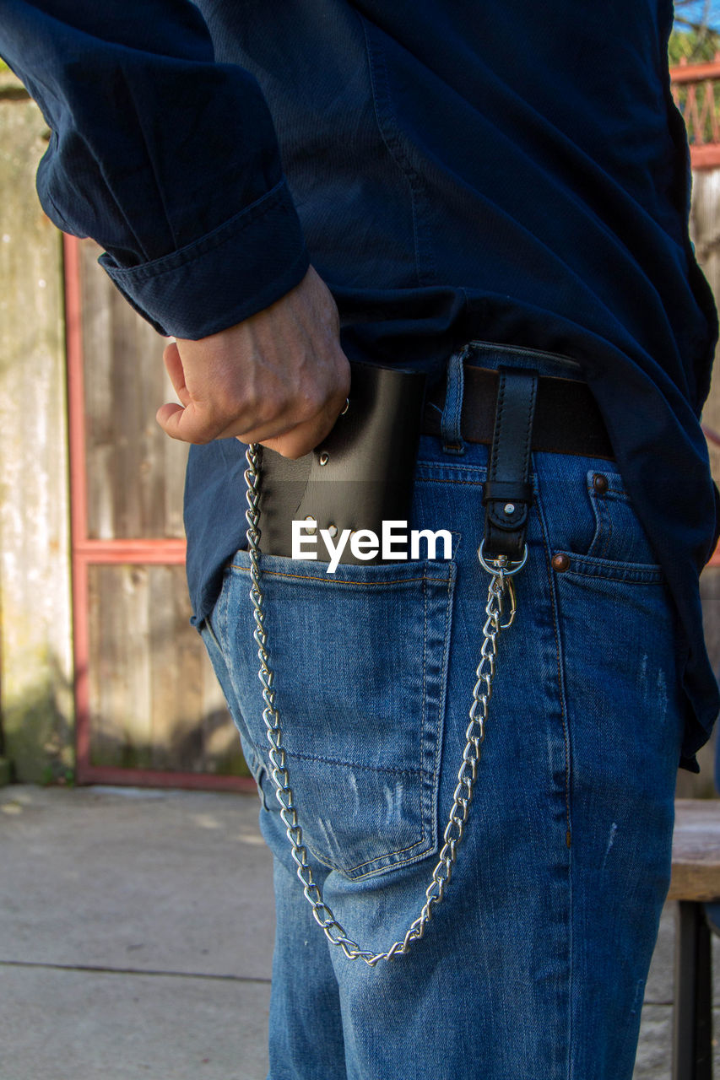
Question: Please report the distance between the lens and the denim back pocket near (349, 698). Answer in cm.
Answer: That's 74.1 cm.

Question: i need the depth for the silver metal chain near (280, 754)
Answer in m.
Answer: 0.766 m or so.

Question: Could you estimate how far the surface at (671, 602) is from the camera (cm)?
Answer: That's 79.3 cm.

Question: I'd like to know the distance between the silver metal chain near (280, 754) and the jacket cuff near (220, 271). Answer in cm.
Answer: The distance is about 25.4 cm.

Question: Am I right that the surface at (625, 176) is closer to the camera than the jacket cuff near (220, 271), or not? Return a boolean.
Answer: false

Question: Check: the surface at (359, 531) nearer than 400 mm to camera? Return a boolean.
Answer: false

